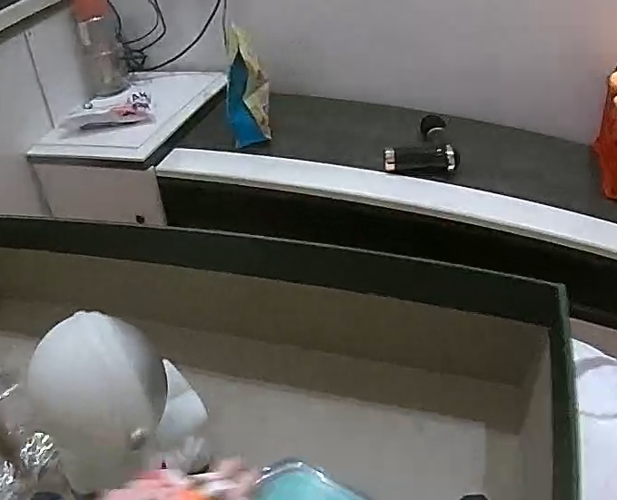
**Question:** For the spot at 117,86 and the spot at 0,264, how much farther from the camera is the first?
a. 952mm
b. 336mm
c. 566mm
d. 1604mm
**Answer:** a

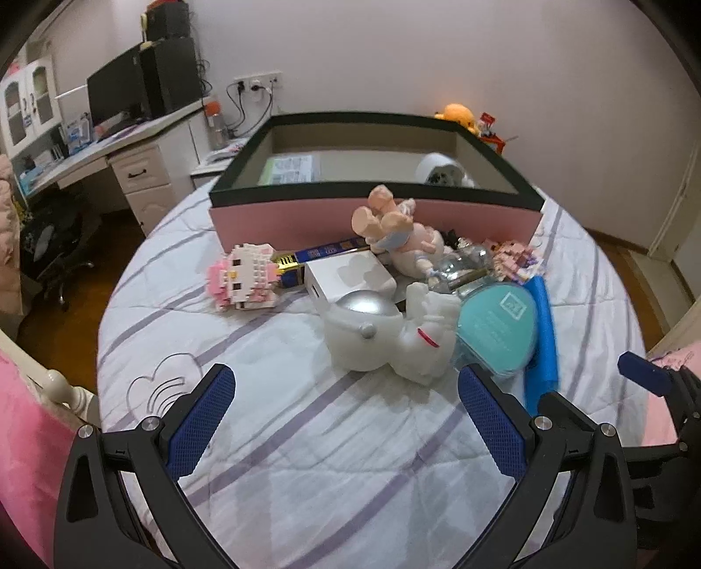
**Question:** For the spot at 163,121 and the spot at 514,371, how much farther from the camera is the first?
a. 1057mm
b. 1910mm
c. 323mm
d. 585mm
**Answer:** d

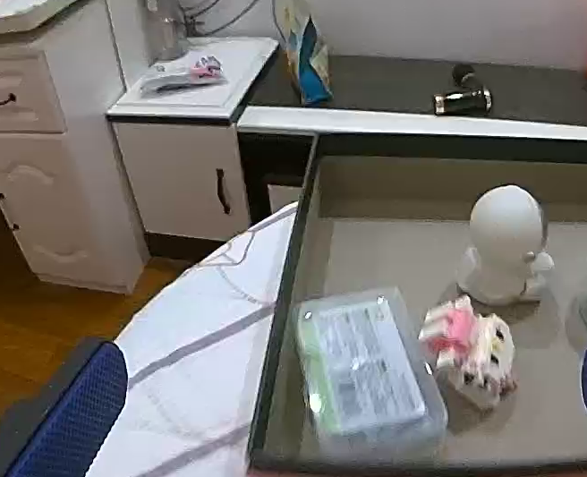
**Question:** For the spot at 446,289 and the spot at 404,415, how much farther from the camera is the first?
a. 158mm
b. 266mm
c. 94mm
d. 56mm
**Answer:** c

